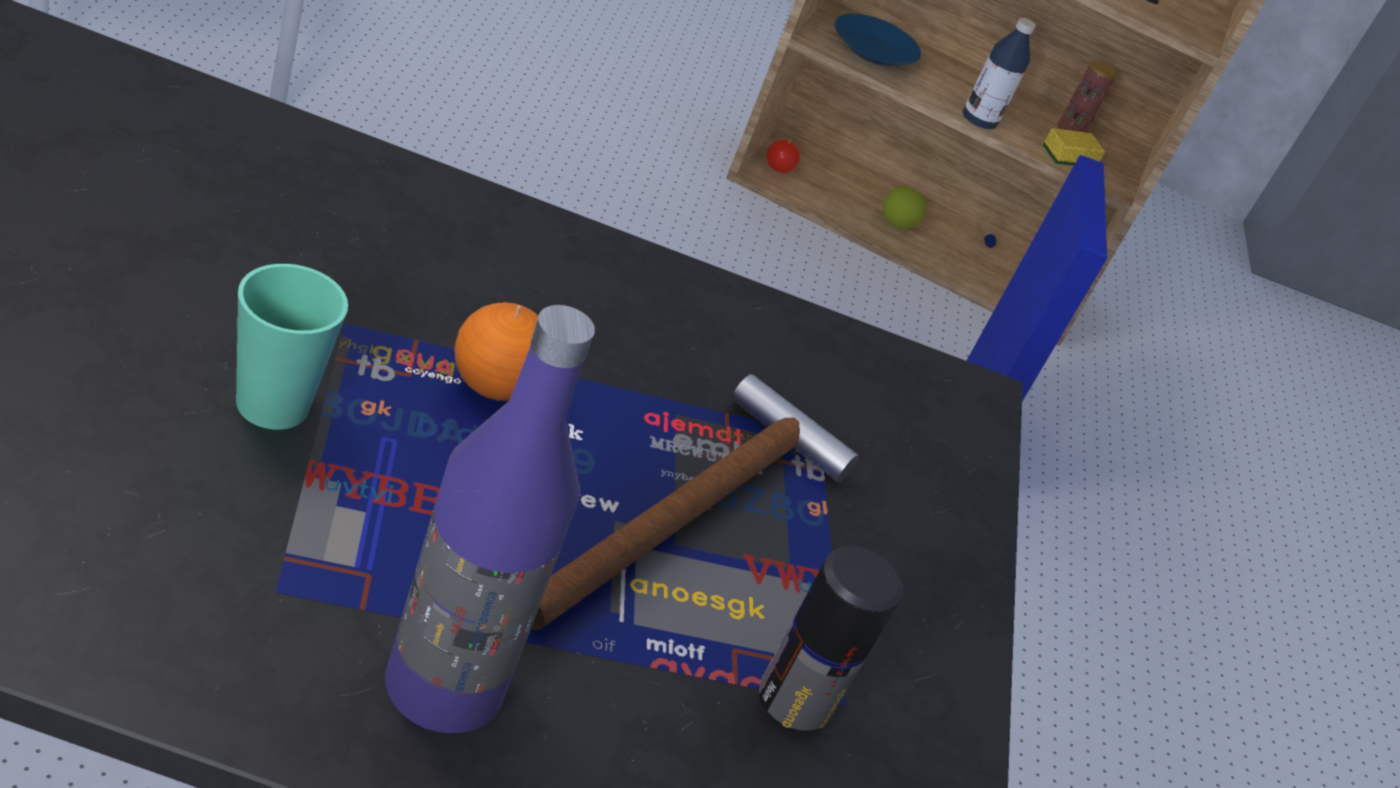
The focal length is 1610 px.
The straight-line distance between the cup at [281, 354] and the can at [829, 638] is 40.8 centimetres.
The vector from the hammer at [700, 494] to the surface at [277, 63] has a length of 173.1 centimetres.
The surface at [277, 63] lies at roughly 264.6 centimetres from the camera.
